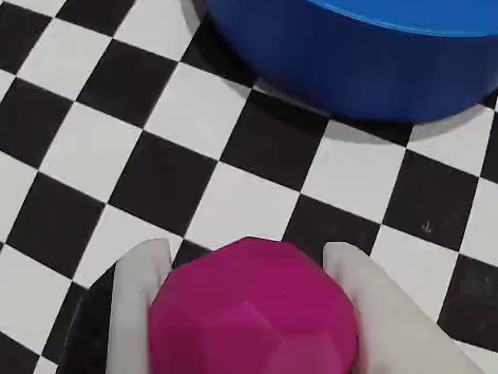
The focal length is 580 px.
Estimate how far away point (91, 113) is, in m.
0.138
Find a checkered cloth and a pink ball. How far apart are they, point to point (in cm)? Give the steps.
Checkered cloth: at (76, 117), depth ~ 13.8 cm
Pink ball: at (252, 337), depth ~ 7.5 cm
Offset in the image plane ~ 5.8 cm
Depth offset = 13.8 - 7.5 = 6.3 cm
Total distance = sqrt(offset in the image plane**2 + depth offset**2) = sqrt(5.8**2 + 6.3**2) = 8.6 cm
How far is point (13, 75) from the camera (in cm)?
14.1
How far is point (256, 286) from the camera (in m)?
0.081
